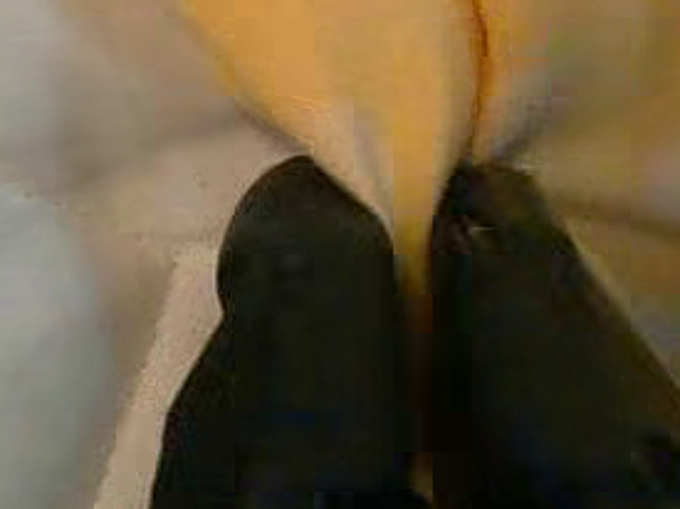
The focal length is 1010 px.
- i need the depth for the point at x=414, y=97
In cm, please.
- Approximately 7.9cm
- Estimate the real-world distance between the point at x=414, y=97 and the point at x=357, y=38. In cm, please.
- Approximately 0.7cm
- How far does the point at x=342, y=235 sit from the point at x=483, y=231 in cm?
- Approximately 1.0cm
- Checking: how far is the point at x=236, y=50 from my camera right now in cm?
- Approximately 8.2cm
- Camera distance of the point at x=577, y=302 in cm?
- Approximately 6.9cm
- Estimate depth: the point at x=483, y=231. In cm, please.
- Approximately 7.4cm
